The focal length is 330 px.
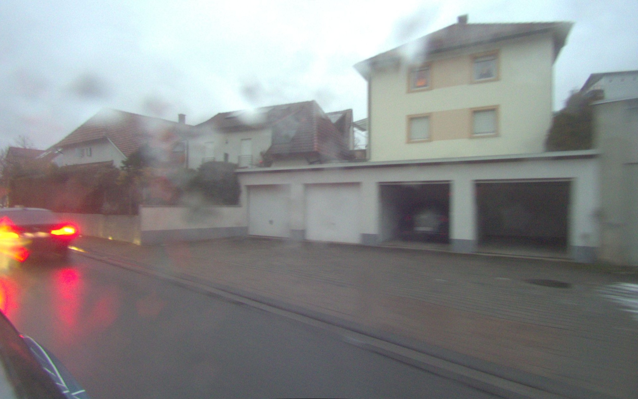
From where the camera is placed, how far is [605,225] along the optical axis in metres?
8.07

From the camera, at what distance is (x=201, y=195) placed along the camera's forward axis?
498 inches

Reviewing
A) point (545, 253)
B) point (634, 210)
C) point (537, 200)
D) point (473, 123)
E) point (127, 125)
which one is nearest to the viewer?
point (634, 210)

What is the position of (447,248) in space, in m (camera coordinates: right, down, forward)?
(4.40, 1.61, 10.95)

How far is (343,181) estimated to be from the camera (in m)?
11.6

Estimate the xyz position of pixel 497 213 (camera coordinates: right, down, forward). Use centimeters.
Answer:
(794, 65, 1436)

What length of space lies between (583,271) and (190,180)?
12.1m

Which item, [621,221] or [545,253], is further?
[545,253]

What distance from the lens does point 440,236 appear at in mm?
11143

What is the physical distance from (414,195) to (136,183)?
38.4 ft

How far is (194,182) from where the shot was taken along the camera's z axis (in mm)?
12542

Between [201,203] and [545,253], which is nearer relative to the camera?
[545,253]

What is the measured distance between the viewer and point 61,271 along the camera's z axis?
7.79 m

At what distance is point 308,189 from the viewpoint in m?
12.6

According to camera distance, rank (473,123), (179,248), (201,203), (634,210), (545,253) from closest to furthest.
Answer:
(634,210) < (545,253) < (179,248) < (201,203) < (473,123)

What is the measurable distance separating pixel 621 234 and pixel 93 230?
59.5ft

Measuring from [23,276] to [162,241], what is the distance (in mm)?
4642

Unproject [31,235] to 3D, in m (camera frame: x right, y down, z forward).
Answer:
(-6.41, 0.82, 7.52)

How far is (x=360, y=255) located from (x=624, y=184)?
21.5 feet

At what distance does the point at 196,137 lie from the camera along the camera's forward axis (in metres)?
25.1

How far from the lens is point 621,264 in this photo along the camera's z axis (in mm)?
7821

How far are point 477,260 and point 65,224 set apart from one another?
34.3 ft
